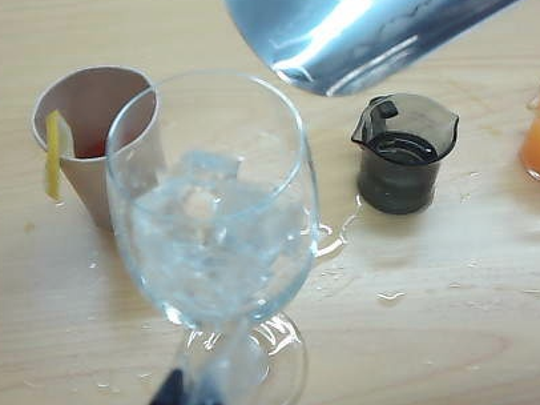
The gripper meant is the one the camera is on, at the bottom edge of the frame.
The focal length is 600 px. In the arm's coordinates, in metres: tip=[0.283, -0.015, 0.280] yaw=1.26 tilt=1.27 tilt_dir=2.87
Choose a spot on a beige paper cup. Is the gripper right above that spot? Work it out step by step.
Beige paper cup: pixel (91, 96)
Spot straight below the gripper: below the picture
Gap right in the picture ≈ -0.109 m
Gap up in the picture ≈ 0.251 m
Picture right, in the arm's axes = (cos(yaw), sin(yaw)) = (cos(1.26), sin(1.26)) = (0.306, 0.952)
Picture up, in the arm's axes = (-sin(yaw), cos(yaw)) = (-0.952, 0.306)
Move = gap right * picture right + gap up * picture up = -0.109 * (0.306, 0.952) + 0.251 * (-0.952, 0.306) = (-0.272, -0.027) m
Target = tip + move = (0.283, -0.015) + (-0.272, -0.027) = (0.011, -0.042) m
Distance to move = sqrt((-0.272)^2 + (-0.027)^2) = 0.273 m
Lined up (within 0.02 m)? 0.273 >= 0.02, so no
